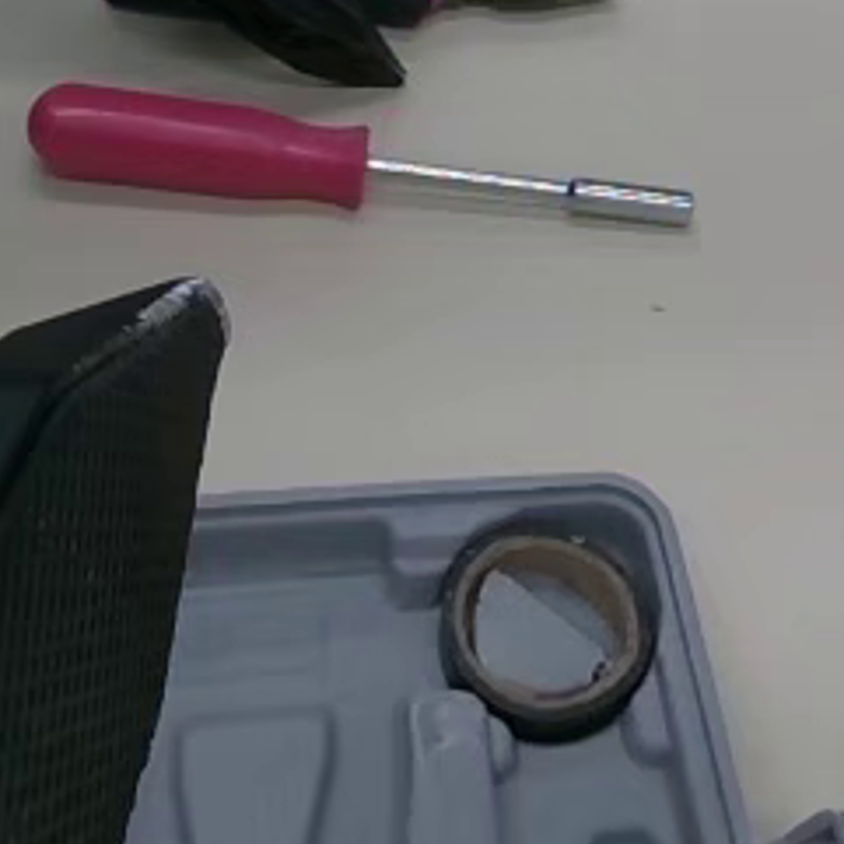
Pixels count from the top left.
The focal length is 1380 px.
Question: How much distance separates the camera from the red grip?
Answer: 34.5 centimetres

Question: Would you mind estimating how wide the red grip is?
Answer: 2.2 centimetres

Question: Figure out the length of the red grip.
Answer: 8.4 centimetres

